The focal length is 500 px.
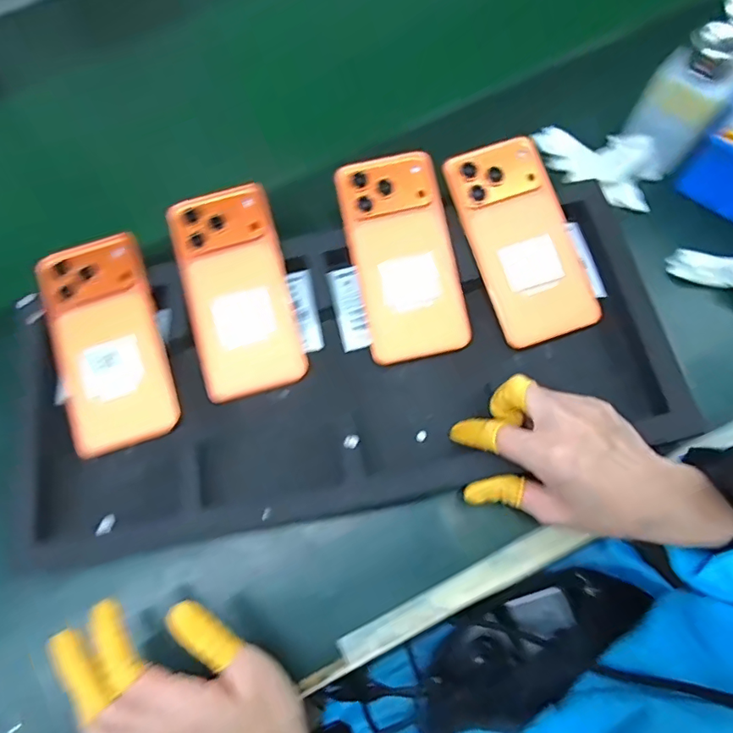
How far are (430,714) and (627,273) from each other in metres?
0.382

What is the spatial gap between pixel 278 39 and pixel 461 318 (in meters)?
0.614

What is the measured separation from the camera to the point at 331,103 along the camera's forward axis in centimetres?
78.3

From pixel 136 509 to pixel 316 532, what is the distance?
13.5 centimetres

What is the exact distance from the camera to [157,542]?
0.368 meters

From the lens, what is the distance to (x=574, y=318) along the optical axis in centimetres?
38.1

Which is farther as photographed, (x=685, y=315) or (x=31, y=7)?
(x=31, y=7)

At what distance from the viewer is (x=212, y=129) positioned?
78.8cm

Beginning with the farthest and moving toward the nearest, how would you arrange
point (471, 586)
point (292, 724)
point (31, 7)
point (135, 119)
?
point (135, 119) > point (31, 7) > point (471, 586) > point (292, 724)

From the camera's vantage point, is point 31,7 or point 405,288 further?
point 31,7

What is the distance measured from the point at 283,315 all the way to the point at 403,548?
0.201 metres

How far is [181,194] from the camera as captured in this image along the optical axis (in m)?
0.806

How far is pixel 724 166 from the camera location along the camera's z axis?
1.283 feet

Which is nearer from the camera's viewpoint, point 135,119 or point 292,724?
point 292,724

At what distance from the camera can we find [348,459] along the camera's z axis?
0.349m

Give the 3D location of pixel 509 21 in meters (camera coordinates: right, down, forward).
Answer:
(0.173, -0.419, 0.606)

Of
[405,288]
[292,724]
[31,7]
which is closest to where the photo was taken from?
[292,724]

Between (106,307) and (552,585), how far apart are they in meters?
0.421

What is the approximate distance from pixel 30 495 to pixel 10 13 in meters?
0.626

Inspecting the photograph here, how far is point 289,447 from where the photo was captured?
0.380 metres

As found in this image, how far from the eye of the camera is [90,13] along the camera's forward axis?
66.6 cm

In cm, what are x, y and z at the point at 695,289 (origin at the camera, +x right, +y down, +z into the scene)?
(26.9, -6.3, 40.8)

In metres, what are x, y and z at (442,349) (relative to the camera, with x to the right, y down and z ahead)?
(0.058, -0.013, 0.385)
